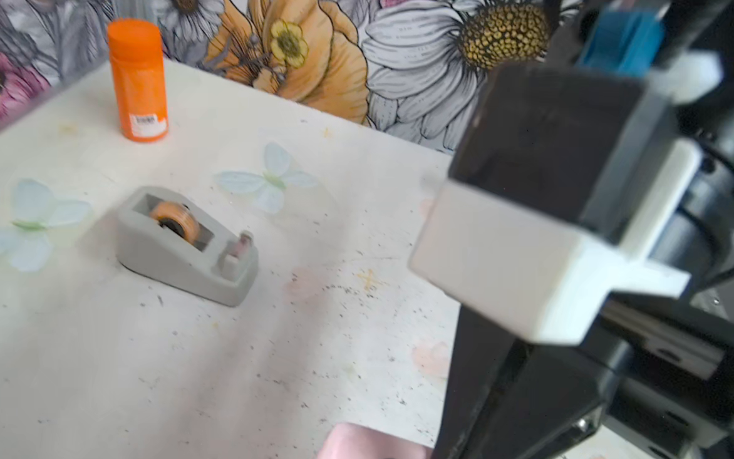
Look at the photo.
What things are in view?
An orange bottle, a grey tape dispenser, part of a pink object and a black and white gripper are on or above a white table, with a floral backdrop behind.
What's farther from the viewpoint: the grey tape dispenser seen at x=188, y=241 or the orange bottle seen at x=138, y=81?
The orange bottle.
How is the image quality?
The scene is brightly lit but slightly soft, with some blur on the gripper.
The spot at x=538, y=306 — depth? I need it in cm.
7.7 cm.
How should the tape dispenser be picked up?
By its sides, avoiding the cutting edge.
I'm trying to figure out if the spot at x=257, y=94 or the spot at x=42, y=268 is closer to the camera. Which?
The spot at x=42, y=268.
